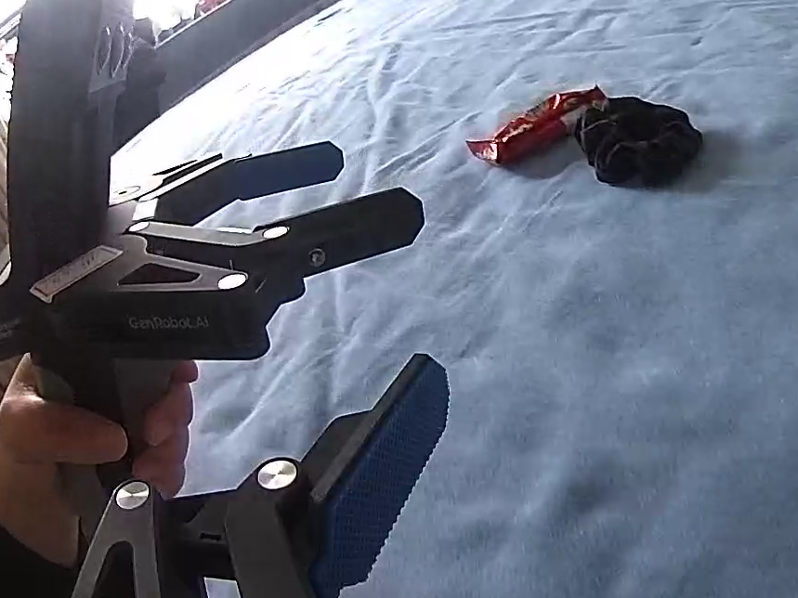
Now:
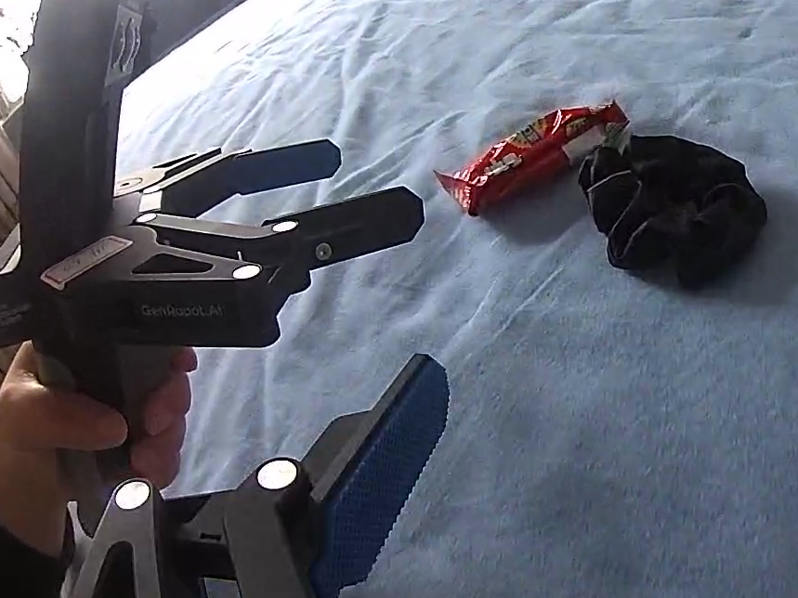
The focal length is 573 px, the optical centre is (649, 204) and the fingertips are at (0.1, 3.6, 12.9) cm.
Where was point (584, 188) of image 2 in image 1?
[578, 139]
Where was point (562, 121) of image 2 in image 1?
[560, 100]
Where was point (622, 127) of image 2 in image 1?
[603, 104]
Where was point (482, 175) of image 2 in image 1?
[504, 138]
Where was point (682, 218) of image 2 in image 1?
[642, 143]
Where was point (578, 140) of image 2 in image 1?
[571, 113]
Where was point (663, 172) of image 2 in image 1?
[630, 118]
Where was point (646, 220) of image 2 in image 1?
[620, 145]
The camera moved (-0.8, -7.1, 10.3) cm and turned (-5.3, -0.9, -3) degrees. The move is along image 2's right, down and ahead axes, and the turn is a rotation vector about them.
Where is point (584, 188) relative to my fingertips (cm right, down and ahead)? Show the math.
In image 1: (578, 139)
Lens distortion: small
Without the rotation = (578, 139) rotated by (5.3, 0.9, 3) degrees = (591, 81)
Shift in y = 81 - 188 = -107 px
Pixels from centre = 81 - 204 = -123 px
Depth = (focal length · move down - pixels from centre · move ahead) / shift = (573 · (-7.1) - (-123) · 10.3) / (-107) = (-4068.3 - (-1266.9)) / (-107) = -2801.4 / (-107) = 26.2 cm
Right of the camera = (x - centre x) · depth / focal length = (584 - 649) · 26.2 / 573 = -3.0 cm
Down from the camera = (y - centre y) · depth / focal length = (188 - 204) · 26.2 / 573 = -0.7 cm
Offset = (right, down, depth) - fingertips = (-3.0, -0.7, 26.2) - (0.1, 3.6, 12.9) = (-3.1, -4.3, 13.3) cm
Between the fingers? no
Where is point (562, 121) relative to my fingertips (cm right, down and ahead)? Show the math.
In image 1: (560, 100)
Lens distortion: small
Without the rotation = (560, 100) rotated by (5.3, 0.9, 3) degrees = (574, 40)
Shift in y = 40 - 121 = -81 px
Pixels from centre = 40 - 204 = -164 px
Depth = (focal length · move down - pixels from centre · move ahead) / shift = (573 · (-7.1) - (-164) · 10.3) / (-81) = (-4068.3 - (-1689.2)) / (-81) = -2379.1 / (-81) = 29.4 cm
Right of the camera = (x - centre x) · depth / focal length = (562 - 649) · 29.4 / 573 = -4.5 cm
Down from the camera = (y - centre y) · depth / focal length = (121 - 204) · 29.4 / 573 = -4.3 cm
Offset = (right, down, depth) - fingertips = (-4.5, -4.3, 29.4) - (0.1, 3.6, 12.9) = (-4.6, -7.9, 16.5) cm
Between the fingers? no
